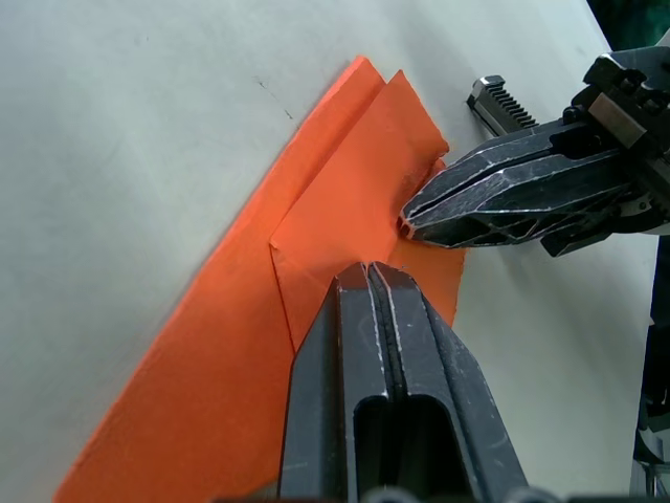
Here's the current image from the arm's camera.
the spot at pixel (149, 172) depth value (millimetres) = 82
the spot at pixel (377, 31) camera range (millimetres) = 149
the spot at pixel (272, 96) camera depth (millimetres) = 108
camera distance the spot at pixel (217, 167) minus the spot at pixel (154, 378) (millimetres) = 21
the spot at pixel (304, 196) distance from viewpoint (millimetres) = 102
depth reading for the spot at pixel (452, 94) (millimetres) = 175
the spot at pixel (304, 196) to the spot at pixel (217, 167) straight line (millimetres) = 22
